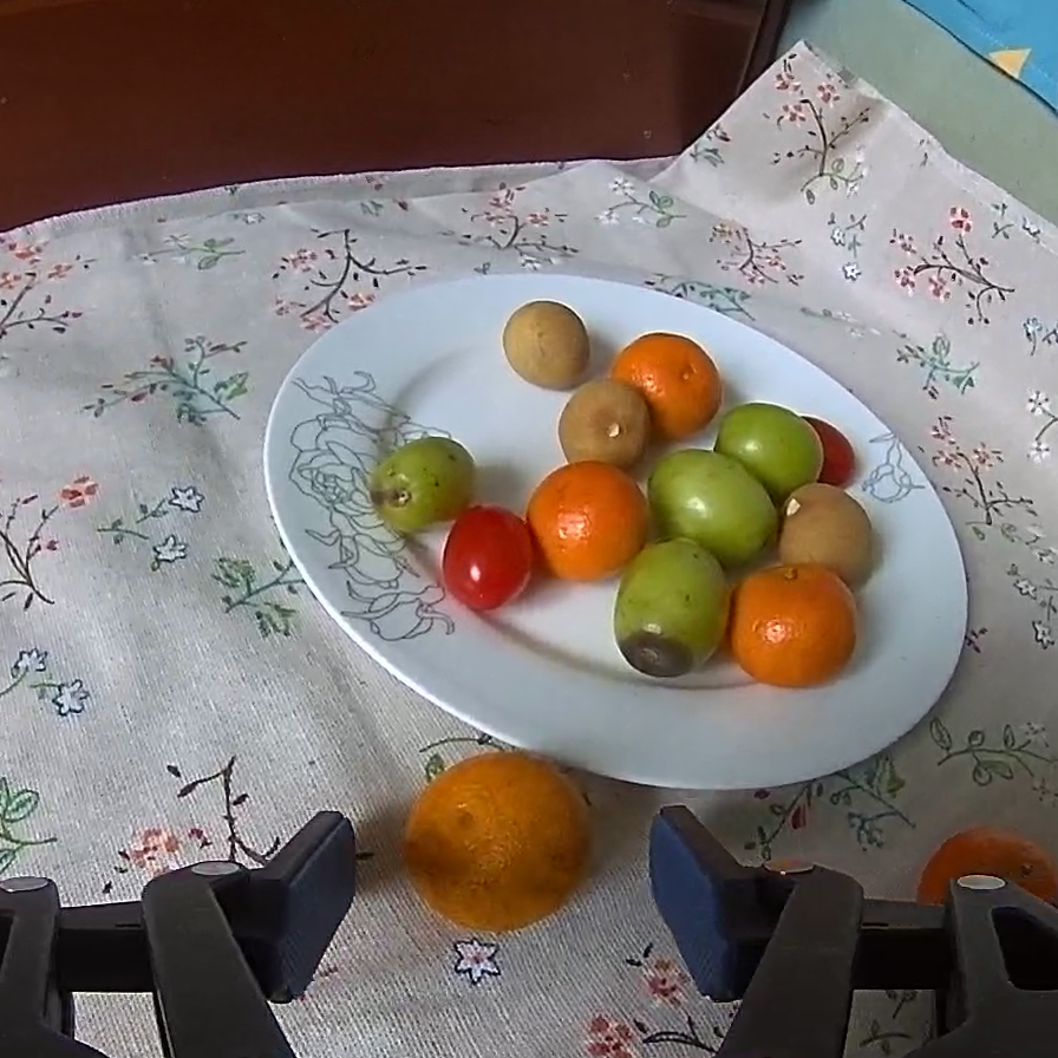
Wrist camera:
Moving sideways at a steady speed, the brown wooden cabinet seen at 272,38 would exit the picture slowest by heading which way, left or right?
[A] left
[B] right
B

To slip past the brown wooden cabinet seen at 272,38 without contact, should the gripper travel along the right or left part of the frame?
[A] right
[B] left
A

